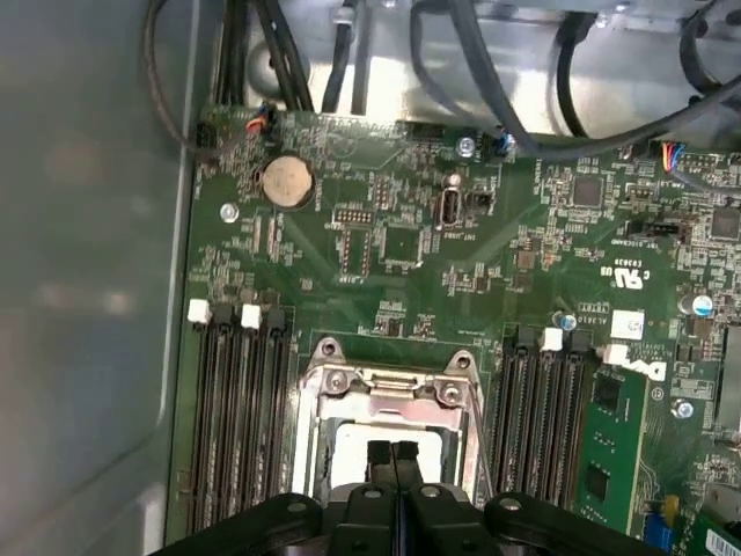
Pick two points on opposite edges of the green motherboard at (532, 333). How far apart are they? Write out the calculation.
Actual size ≈ 22.4 cm
Edges: (183, 326), (724, 338)
Apparent size = √((724 − 183)² + (338 − 326)²) = 541 px
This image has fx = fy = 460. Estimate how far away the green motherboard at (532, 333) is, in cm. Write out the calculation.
Distance = focal length × actual size ÷ apparent size = 460 × 22.4 ÷ 541 = 19.0 cm
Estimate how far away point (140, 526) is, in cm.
18.0
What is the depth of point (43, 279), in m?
0.11
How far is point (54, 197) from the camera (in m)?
0.11
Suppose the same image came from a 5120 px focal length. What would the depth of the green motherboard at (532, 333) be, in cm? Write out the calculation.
Distance = focal length × actual size ÷ apparent size = 5120 × 22.4 ÷ 541 = 212.0 cm
